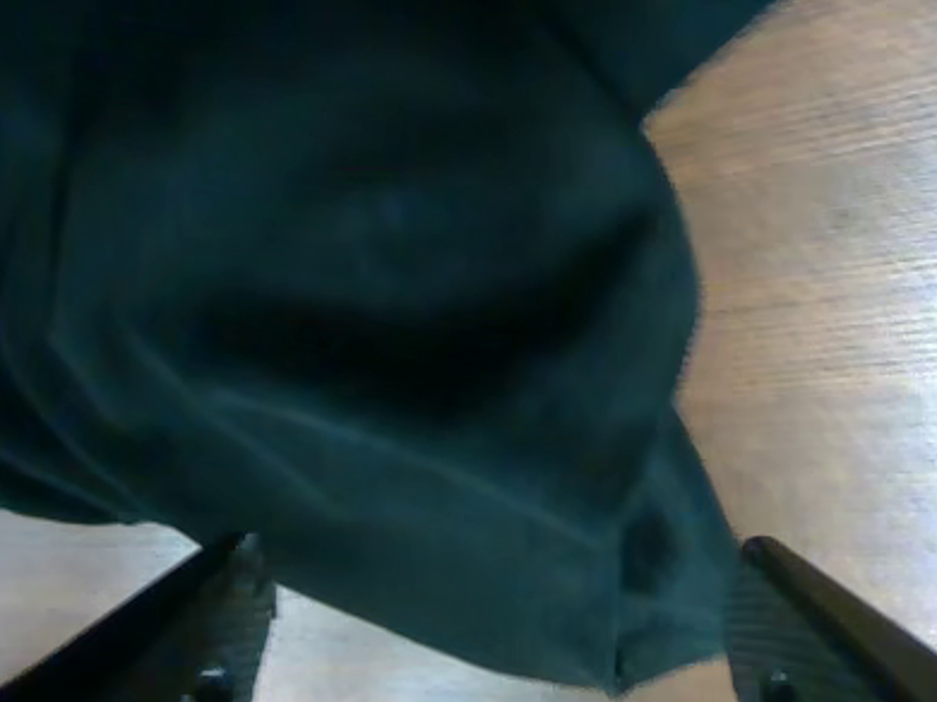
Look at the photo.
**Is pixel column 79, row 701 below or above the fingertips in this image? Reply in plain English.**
In the image, pixel column 79, row 701 is below the fingertips.

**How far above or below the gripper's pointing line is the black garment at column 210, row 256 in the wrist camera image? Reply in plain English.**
That's 0.4 cm up, gripper frame.

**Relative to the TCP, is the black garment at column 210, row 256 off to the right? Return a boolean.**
False

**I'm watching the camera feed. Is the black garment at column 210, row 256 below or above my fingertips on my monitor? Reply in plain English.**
The black garment at column 210, row 256 appears above the fingertips in the image.

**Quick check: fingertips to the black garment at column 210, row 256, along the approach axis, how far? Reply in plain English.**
Approximately 9.3 cm.

